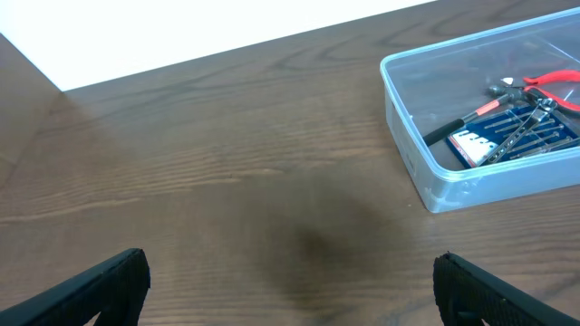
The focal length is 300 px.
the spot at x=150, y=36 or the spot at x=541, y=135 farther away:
the spot at x=150, y=36
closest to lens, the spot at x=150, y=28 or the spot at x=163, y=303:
the spot at x=163, y=303
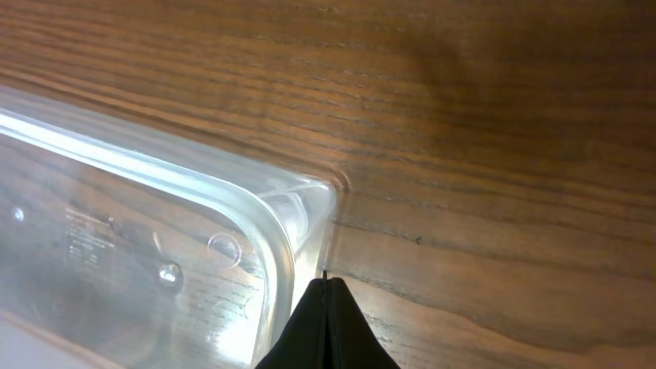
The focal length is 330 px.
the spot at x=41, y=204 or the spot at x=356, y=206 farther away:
the spot at x=41, y=204
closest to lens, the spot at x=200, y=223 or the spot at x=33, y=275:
the spot at x=200, y=223
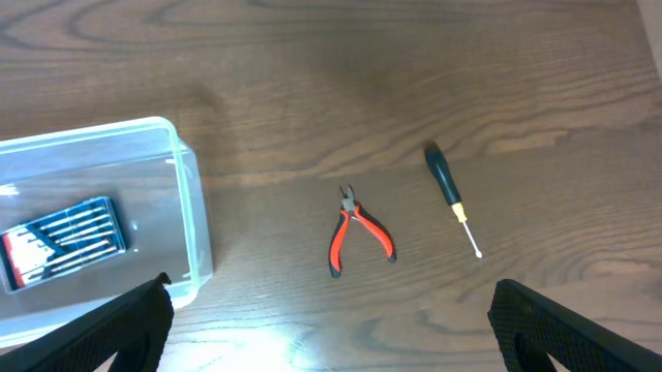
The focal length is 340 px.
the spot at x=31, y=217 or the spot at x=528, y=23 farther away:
the spot at x=528, y=23
